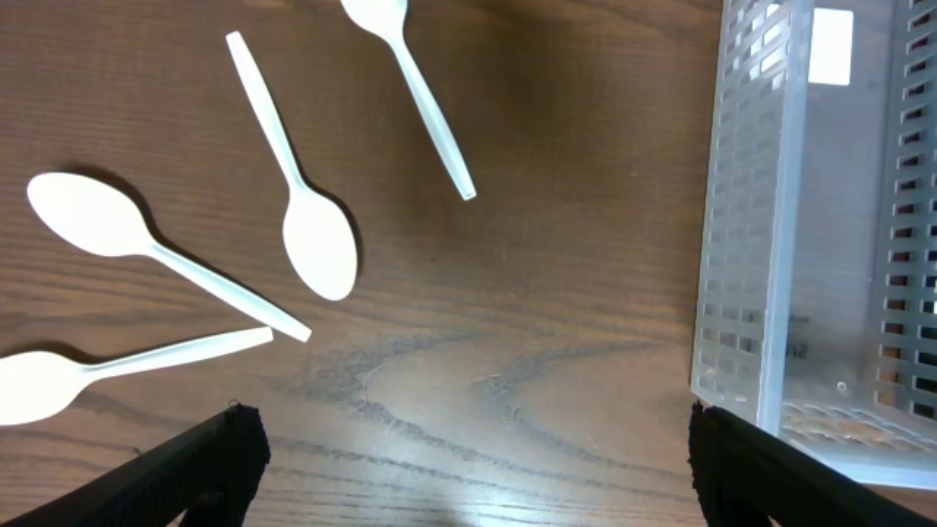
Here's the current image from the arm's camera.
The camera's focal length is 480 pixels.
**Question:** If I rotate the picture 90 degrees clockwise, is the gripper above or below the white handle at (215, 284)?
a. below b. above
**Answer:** a

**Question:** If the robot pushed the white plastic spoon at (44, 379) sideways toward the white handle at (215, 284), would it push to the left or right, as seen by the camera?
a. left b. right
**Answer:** b

